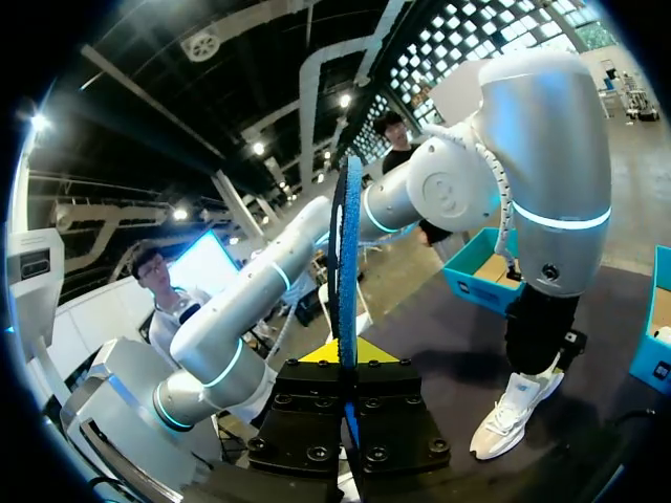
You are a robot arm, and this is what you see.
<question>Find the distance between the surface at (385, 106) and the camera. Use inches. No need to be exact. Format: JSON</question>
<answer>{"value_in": 250}</answer>
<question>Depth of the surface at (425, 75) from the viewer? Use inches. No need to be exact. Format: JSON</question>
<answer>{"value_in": 178}</answer>
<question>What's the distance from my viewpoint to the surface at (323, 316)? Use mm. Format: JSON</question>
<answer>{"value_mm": 3485}</answer>
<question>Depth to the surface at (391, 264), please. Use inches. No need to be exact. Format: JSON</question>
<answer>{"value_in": 144}</answer>
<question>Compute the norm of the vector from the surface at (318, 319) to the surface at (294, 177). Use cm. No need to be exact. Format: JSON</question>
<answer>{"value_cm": 541}</answer>
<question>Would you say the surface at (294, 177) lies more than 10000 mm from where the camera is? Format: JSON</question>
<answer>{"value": false}</answer>
